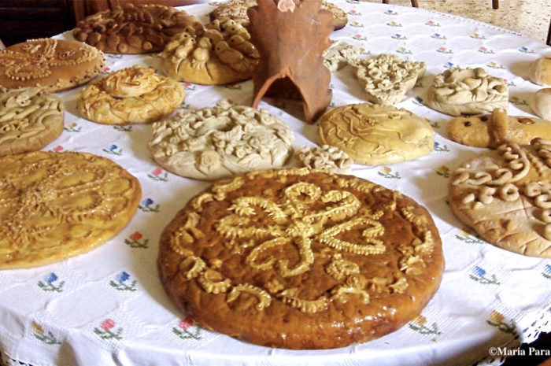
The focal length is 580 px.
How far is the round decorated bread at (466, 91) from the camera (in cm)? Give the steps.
Edge pixels: (426, 91), (508, 91)
True size ≈ 33.8 cm
Apparent size = 508 − 426 = 82 px
Distance from the camera = focal length × true size / apparent size = 580 × 33.8 / 82 = 239.1 cm
